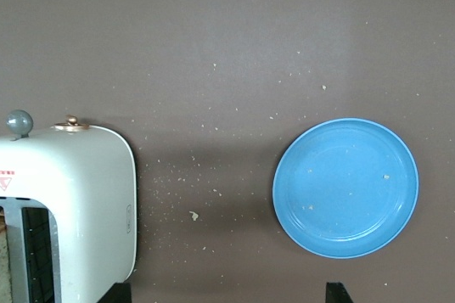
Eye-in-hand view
Query: Quick check: width of the plate?
A. 5.4 inches
B. 7.8 inches
Result: B
Query: Find the distance between the toaster and the camera.
A. 11.8 inches
B. 106.1 inches
C. 24.5 inches
D. 50.9 inches
Result: A
Query: What's the depth of the plate in this frame?
A. 8.9 inches
B. 37.3 inches
C. 18.2 inches
D. 76.1 inches
Result: C
